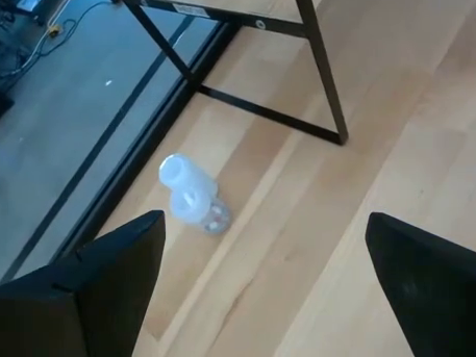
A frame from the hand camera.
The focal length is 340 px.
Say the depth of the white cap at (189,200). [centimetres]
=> About 29.0 centimetres.
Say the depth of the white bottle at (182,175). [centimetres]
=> About 30.3 centimetres.
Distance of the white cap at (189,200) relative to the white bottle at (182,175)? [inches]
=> About 1.0 inches.
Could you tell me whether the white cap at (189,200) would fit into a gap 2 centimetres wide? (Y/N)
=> N.
